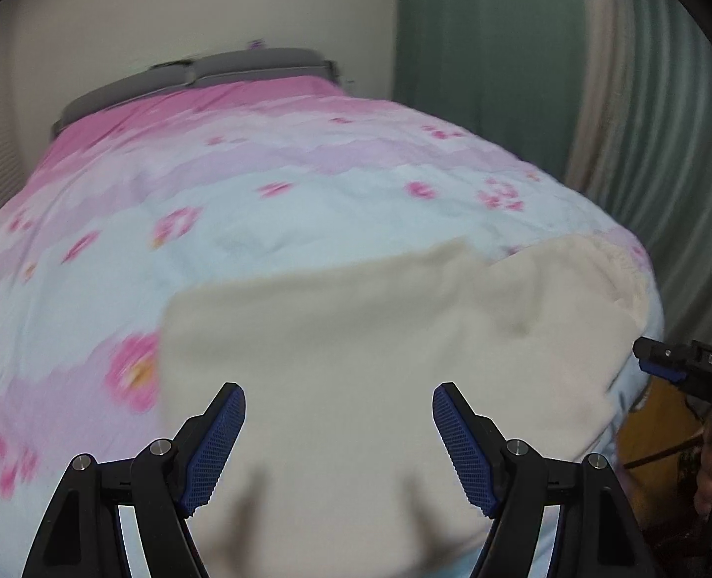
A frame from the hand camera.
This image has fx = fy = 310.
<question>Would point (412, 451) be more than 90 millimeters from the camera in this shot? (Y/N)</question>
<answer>Y</answer>
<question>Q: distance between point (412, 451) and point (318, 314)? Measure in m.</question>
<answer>My estimate is 0.13 meters.</answer>
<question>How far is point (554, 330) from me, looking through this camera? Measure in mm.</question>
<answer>265 millimeters or so.</answer>
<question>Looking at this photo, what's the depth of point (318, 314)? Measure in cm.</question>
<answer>It's about 25 centimeters away.</answer>
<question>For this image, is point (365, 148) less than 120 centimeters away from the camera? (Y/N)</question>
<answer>Y</answer>
